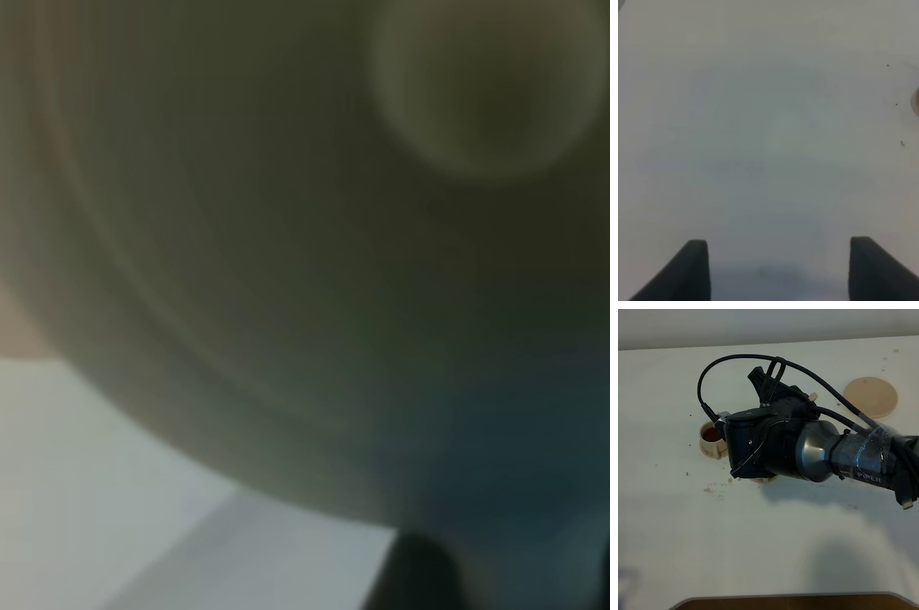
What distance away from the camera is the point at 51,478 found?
0.502 metres

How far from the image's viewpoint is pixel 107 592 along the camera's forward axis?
720mm

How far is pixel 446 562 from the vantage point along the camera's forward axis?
0.107 m

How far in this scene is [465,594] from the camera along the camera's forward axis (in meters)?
0.103

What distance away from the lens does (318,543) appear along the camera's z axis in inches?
25.90

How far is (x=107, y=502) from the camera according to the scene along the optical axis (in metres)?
0.566

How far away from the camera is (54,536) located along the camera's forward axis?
574 mm

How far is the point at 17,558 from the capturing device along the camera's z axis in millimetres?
578

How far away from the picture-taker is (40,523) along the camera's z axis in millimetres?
548
